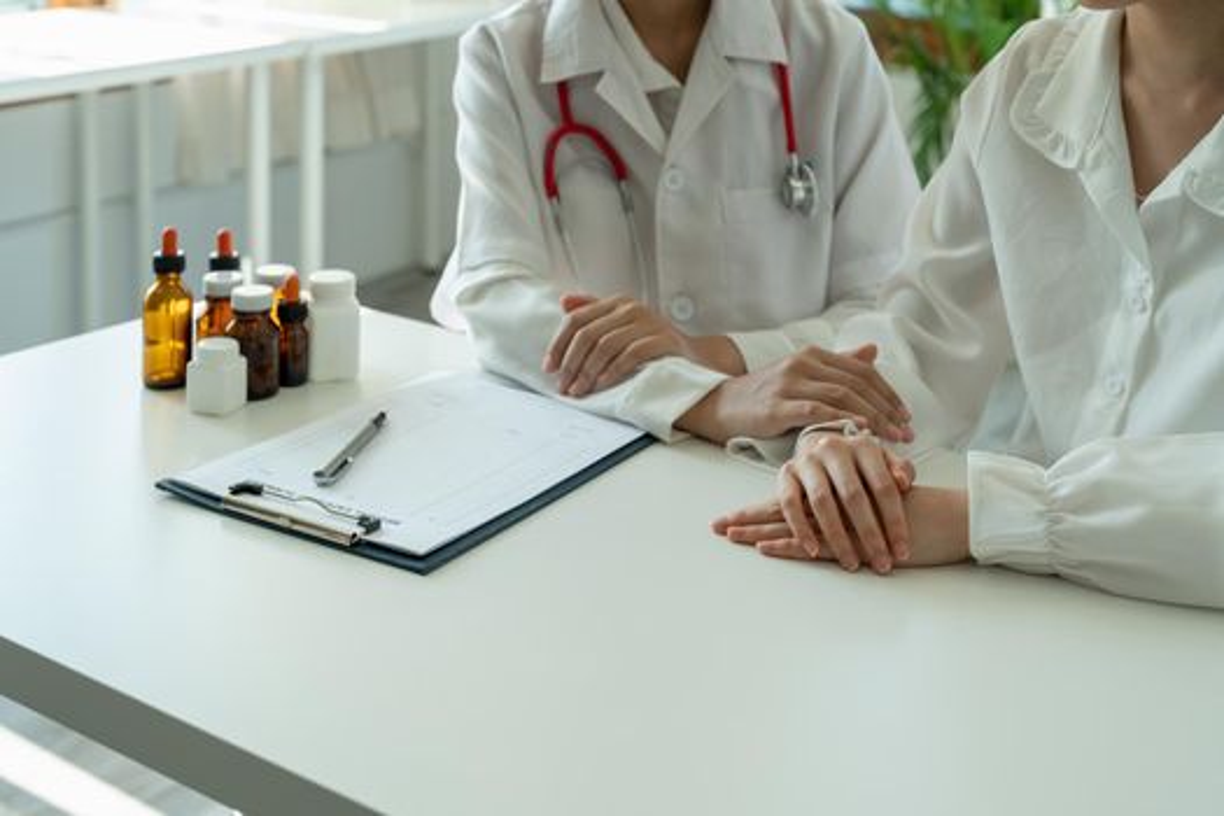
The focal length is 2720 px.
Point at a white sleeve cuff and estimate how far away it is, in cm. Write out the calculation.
Location: (1010, 514)
Edge pixels: (994, 455), (1029, 572)
Apparent size = sqrt((1029 - 994)**2 + (572 - 455)**2) = 122 px
Real size ~ 7.2 cm
Distance from the camera = focal length * real size / apparent size = 2720 * 7.2 / 122 = 160.5 cm
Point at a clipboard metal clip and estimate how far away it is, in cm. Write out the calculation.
Location: (299, 497)
Edge pixels: (229, 486), (381, 525)
Apparent size = sqrt((381 - 229)**2 + (525 - 486)**2) = 157 px
Real size ~ 9.2 cm
Distance from the camera = focal length * real size / apparent size = 2720 * 9.2 / 157 = 159.4 cm
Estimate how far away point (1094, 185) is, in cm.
174.0
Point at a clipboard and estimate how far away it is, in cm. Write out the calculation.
Location: (423, 411)
Edge pixels: (157, 486), (651, 439)
Apparent size = sqrt((651 - 157)**2 + (486 - 439)**2) = 496 px
Real size ~ 31.2 cm
Distance from the camera = focal length * real size / apparent size = 2720 * 31.2 / 496 = 171.1 cm
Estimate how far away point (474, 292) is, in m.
1.927
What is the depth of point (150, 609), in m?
1.507
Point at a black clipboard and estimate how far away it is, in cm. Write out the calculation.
Location: (446, 549)
Edge pixels: (162, 488), (651, 441)
Apparent size = sqrt((651 - 162)**2 + (488 - 441)**2) = 491 px
Real size ~ 28.5 cm
Distance from the camera = focal length * real size / apparent size = 2720 * 28.5 / 491 = 157.9 cm
